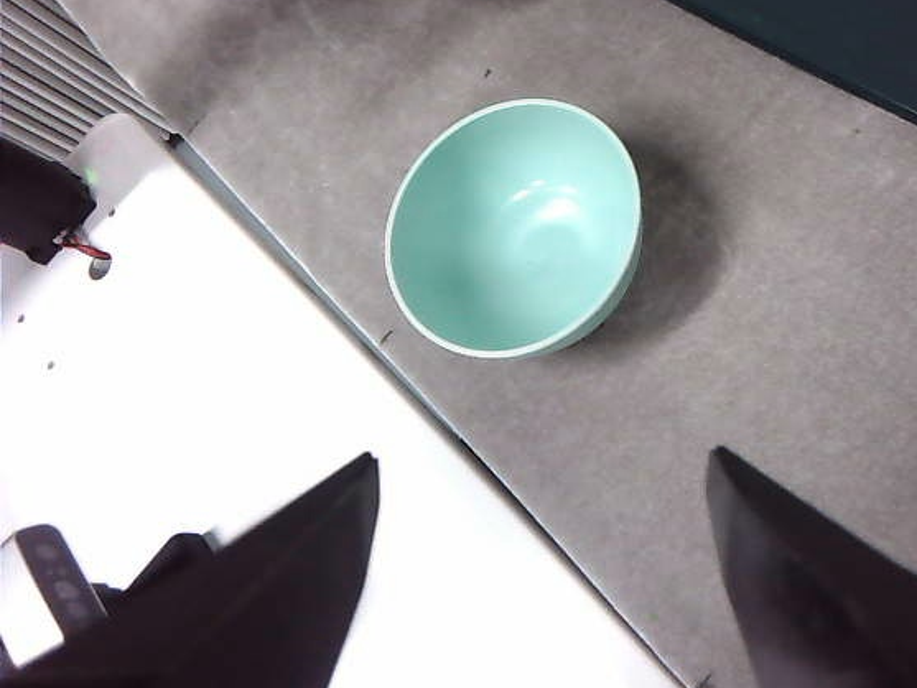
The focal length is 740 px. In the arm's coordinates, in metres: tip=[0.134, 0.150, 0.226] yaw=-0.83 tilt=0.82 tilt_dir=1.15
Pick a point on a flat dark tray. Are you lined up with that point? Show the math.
Flat dark tray: pixel (856, 4)
Where the gripper would land if it went straight down: (736, 541)
Offset right in the image ≈ 0.077 m
Offset up in the image ≈ 0.236 m
Image right, in the arm's axes = (cos(yaw), sin(yaw)) = (cos(-0.83), sin(-0.83)) = (0.675, -0.738)
Image up, in the arm's axes = (-sin(yaw), cos(yaw)) = (0.738, 0.675)
Move = offset right × image right + offset up × image up = 0.077 × (0.675, -0.738) + 0.236 × (0.738, 0.675) = (0.226, 0.102) m
Goal = tip + move = (0.134, 0.150) + (0.226, 0.102) = (0.360, 0.252) m
Length of the move = √(0.226² + 0.102²) = 0.248 m
Lined up (within 0.02 m)? 0.248 ≥ 0.02, so no
